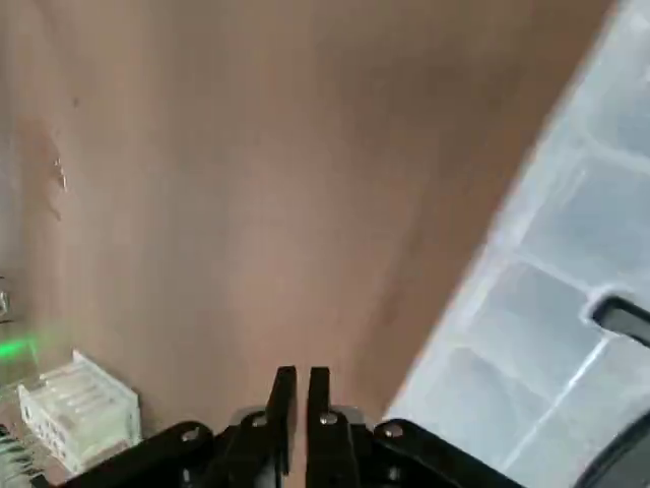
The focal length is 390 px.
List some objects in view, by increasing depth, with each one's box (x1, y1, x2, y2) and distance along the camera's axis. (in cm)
- clear plastic organizer box: [387, 0, 650, 488], 28.7 cm
- white plastic connector: [18, 351, 141, 475], 60.9 cm

